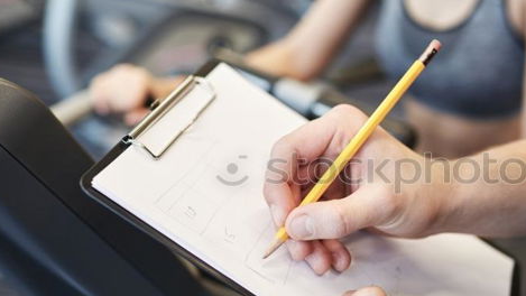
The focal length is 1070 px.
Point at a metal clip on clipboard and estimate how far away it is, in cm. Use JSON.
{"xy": [164, 111], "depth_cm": 67.2}
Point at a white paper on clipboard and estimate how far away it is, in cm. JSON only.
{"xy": [243, 229], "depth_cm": 65.9}
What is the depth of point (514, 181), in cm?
73.6
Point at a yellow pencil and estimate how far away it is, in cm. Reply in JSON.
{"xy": [360, 137], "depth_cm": 67.8}
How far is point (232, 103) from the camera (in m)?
0.72
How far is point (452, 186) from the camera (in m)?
0.71
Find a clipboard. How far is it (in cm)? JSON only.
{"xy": [175, 135], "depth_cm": 66.9}
